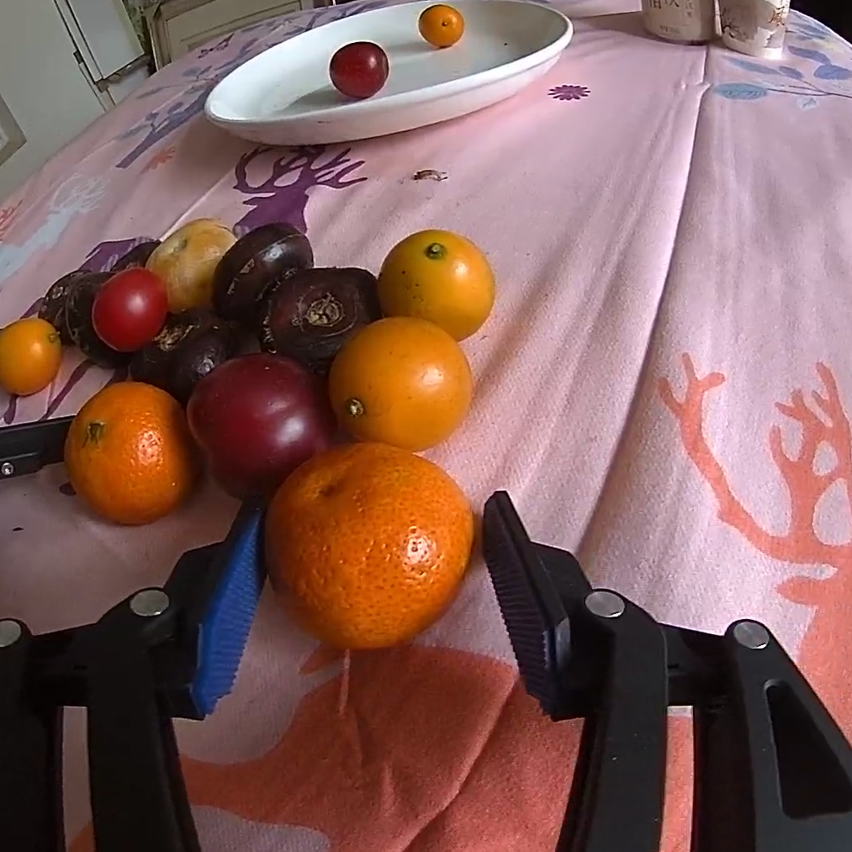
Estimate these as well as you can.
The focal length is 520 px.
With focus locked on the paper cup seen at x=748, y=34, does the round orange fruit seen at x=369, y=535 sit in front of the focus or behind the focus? in front of the focus
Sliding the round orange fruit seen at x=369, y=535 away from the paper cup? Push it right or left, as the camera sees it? left
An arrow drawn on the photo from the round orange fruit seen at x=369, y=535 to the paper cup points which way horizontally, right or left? right
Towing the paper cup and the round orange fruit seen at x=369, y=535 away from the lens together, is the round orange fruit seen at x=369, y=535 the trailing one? yes
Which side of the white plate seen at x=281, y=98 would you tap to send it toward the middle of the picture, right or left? left
